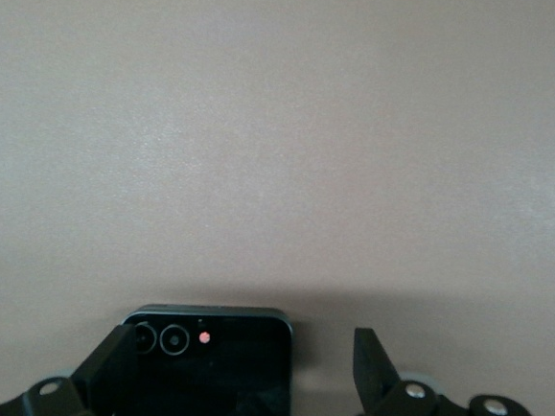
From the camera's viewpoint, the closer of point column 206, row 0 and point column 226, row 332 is point column 226, row 332.
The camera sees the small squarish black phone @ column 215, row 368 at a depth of 14.9 centimetres.
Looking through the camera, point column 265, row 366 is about 15.0 centimetres away.
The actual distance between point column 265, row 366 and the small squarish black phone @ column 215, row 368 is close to 2.0 centimetres.
